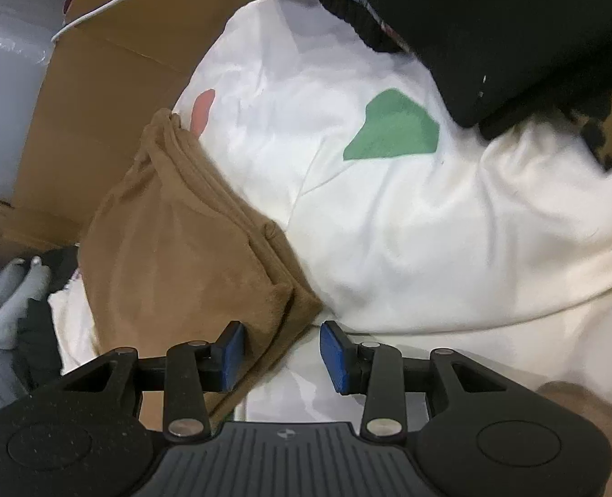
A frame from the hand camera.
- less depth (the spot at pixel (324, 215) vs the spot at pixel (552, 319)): The spot at pixel (552, 319)
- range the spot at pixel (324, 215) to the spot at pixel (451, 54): 4 inches
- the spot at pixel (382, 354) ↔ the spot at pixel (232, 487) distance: 2 inches
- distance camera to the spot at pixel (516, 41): 3 inches
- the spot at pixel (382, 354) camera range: 4 inches
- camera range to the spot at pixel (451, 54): 4 inches
